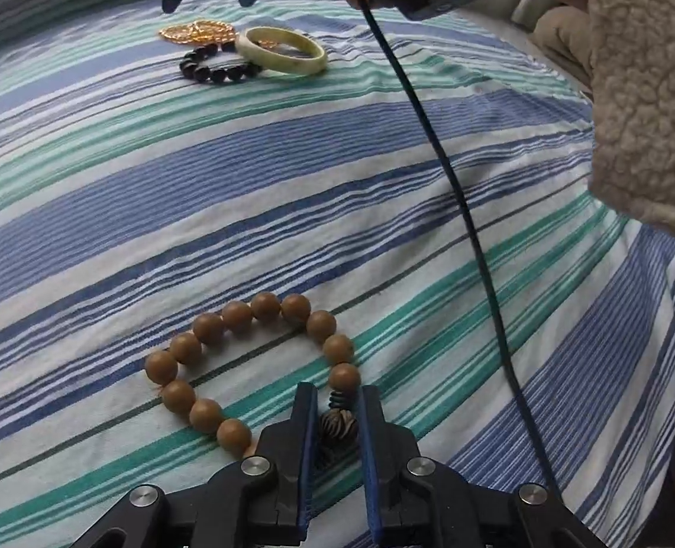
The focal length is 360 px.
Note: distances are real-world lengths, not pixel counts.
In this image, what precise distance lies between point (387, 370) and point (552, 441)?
8.6 centimetres

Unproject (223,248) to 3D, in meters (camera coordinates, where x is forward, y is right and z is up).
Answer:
(0.151, -0.049, 0.011)

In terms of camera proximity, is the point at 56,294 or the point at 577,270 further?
the point at 577,270

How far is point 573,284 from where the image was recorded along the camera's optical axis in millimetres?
189

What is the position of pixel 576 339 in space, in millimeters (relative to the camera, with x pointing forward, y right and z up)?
(167, 131, -33)

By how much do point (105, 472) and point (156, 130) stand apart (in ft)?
0.605

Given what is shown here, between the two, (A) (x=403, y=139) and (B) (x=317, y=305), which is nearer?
(B) (x=317, y=305)

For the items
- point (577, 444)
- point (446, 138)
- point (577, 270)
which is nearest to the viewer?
point (577, 444)

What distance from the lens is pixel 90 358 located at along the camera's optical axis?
0.112m

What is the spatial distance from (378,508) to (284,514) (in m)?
0.020

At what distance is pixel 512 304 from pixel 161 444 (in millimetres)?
167

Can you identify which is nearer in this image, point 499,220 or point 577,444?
point 577,444

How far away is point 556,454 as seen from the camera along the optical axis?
12.7cm

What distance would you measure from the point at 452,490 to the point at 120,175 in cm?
19.7

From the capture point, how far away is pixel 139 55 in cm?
24.5

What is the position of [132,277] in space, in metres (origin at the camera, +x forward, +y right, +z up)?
(0.135, -0.085, 0.000)

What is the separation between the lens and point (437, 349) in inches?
5.72

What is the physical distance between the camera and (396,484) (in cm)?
7.1

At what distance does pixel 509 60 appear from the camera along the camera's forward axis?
44.3 cm

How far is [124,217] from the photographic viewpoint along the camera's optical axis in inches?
5.90

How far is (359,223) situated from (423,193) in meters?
0.050

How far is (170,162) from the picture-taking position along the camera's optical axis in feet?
0.574

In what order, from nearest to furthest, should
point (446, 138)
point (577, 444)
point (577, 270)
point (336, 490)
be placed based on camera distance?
point (336, 490)
point (577, 444)
point (577, 270)
point (446, 138)
